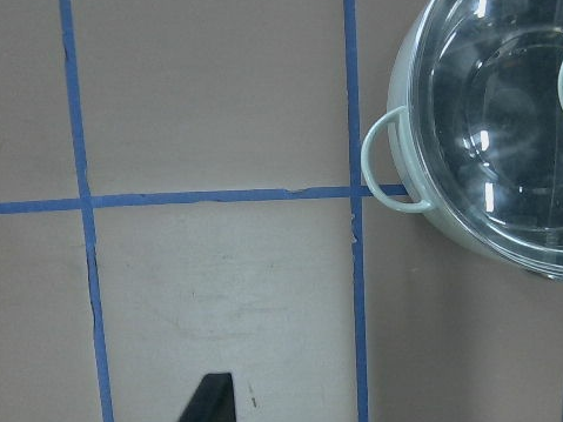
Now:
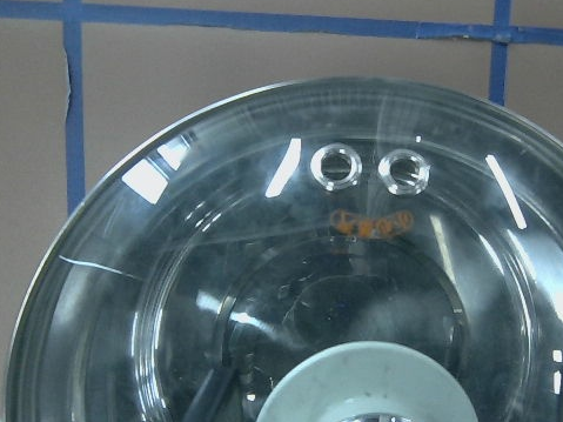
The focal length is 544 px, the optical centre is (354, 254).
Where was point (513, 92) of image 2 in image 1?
out of view
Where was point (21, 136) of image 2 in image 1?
[320, 22]
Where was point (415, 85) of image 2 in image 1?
out of view
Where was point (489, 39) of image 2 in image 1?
out of view
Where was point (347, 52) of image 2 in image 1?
out of view
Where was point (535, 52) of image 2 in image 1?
out of view
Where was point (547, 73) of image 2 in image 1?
out of view
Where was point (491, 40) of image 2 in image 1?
out of view
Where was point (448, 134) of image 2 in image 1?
out of view
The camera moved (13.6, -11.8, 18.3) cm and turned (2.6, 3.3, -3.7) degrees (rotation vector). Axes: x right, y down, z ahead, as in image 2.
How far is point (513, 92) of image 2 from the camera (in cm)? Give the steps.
Same point in image 1: out of view, so can't triangulate
Depth by eye: about 32.7 cm
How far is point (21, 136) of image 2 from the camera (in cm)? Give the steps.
Same point in image 1: (320, 22)
Lens distortion: small
With the camera's turn undone = (320, 22) rotated by (-2.6, -3.3, 3.7) degrees = (303, 47)
Parallax in x = 303 - 21 = 282 px
Pixels from centre = 303 - 354 = -51 px
Depth = (focal length * move right - pixels from centre * move ahead) / parallax = (544 * 13.6 - (-51) * 18.3) / 282 = (7398.4 - (-933.3)) / 282 = 8331.7 / 282 = 29.5 cm
